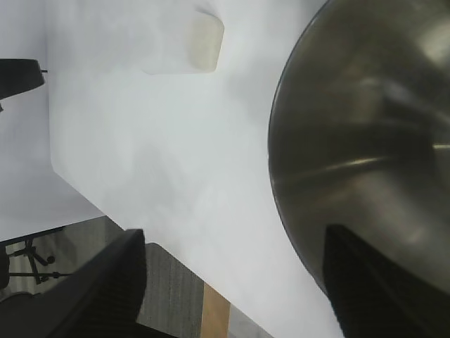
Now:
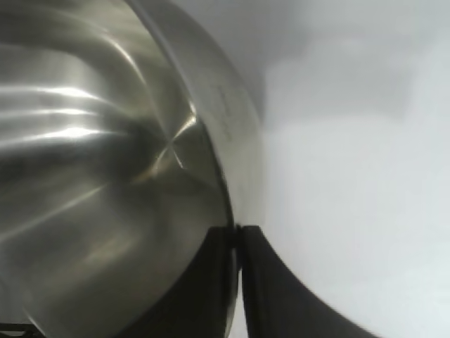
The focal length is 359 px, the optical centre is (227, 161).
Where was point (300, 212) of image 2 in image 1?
out of view
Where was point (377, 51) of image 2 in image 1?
out of view
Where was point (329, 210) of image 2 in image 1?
out of view
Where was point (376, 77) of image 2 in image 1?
out of view
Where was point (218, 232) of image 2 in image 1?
on the gripper
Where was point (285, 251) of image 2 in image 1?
out of view
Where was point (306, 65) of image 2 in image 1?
out of view
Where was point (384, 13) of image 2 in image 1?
out of view
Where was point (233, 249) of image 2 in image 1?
on the gripper
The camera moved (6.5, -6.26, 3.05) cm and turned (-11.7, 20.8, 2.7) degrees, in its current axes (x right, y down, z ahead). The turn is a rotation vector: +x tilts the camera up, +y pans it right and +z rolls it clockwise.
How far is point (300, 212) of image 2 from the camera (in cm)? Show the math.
In image 1: out of view, so can't triangulate
Depth ≈ 22.2 cm
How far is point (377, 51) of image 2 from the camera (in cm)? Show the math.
In image 1: out of view, so can't triangulate
Depth ≈ 18.5 cm
